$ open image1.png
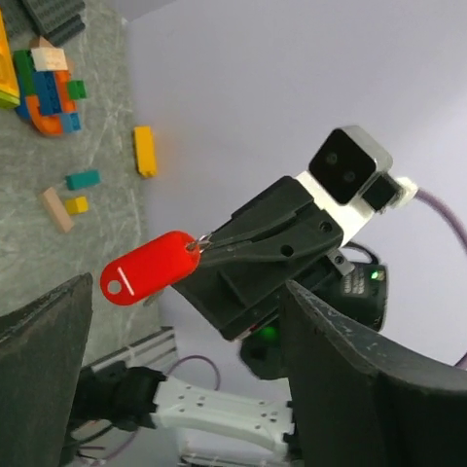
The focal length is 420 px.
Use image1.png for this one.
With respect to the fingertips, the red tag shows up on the left side of the frame.
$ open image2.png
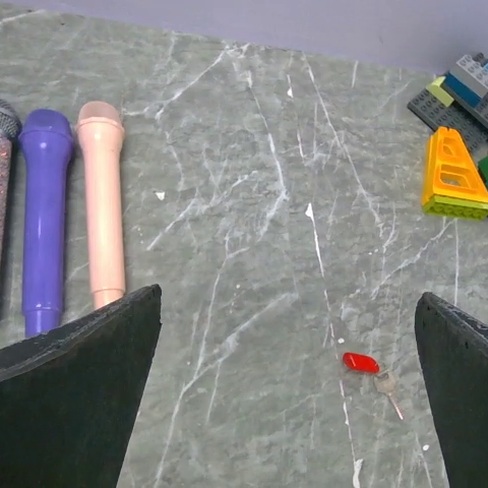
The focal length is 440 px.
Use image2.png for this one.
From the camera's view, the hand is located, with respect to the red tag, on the left.
